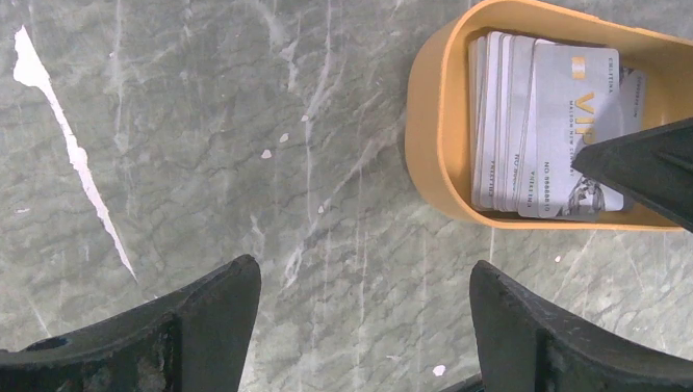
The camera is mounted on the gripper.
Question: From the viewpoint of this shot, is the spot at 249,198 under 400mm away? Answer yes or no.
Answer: yes

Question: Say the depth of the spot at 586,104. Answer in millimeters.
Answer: 222mm

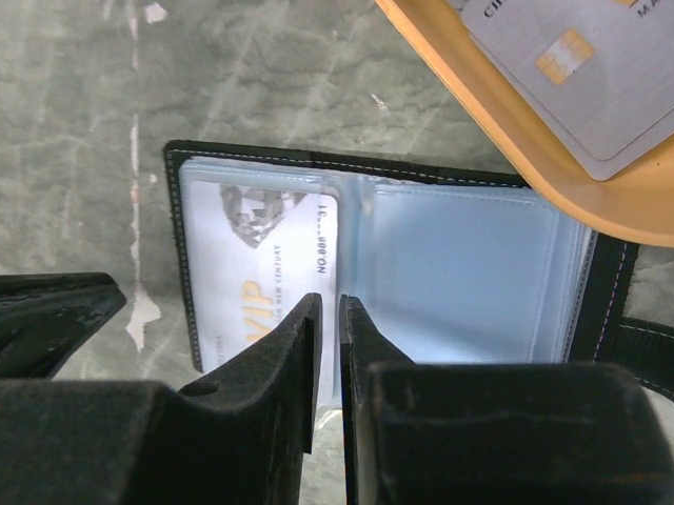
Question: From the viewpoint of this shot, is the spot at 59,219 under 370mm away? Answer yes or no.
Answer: yes

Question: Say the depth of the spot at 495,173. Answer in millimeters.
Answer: 135mm

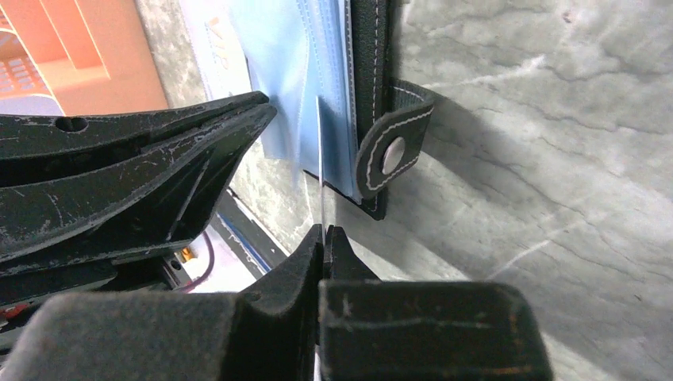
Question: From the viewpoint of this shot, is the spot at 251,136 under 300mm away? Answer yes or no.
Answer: yes

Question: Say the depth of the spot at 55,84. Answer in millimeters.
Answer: 302mm

